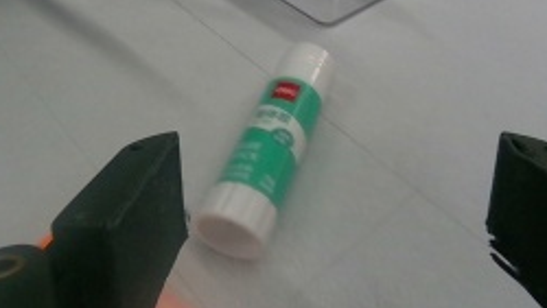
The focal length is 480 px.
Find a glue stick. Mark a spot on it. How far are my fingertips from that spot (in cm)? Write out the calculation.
Where the fingertips would meet: at (332, 164), depth: about 11.2 cm
Glue stick: at (235, 219), depth: about 15.0 cm
Forward = object depth - fingertip depth = 15.0 - 11.2 = 3.8 cm
Right of the fingertips: about -2.7 cm
Down from the fingertips: about 2.0 cm
Straight-line distance = sqrt(forward^2 + right^2 + down^2) = sqrt(3.8^2 + (-2.7)^2 + 2.0^2) = 5.1 cm
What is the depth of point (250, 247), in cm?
15.6
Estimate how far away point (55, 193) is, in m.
0.182
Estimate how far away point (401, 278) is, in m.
0.166
